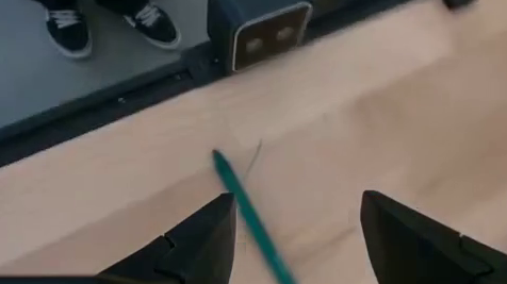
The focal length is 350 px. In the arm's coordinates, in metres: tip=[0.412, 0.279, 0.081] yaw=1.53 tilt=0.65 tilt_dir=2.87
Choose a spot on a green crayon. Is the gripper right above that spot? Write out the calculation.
Green crayon: at (255, 226)
Where the gripper would land: (258, 219)
Error right in the image ≈ -0.002 m
Error up in the image ≈ -0.003 m
Image right, in the arm's axes = (cos(yaw), sin(yaw)) = (cos(1.53), sin(1.53)) = (0.041, 0.999)
Image up, in the arm's axes = (-sin(yaw), cos(yaw)) = (-0.999, 0.041)
Move = error right * image right + error up * image up = -0.002 * (0.041, 0.999) + (-0.003) * (-0.999, 0.041) = (0.003, -0.002) m
Target = tip + move = (0.412, 0.279) + (0.003, -0.002) = (0.415, 0.277) m
Length of the move = sqrt(0.003^2 + (-0.002)^2) = 0.004 m
Lined up (within 0.02 m)? 0.004 < 0.02, so yes
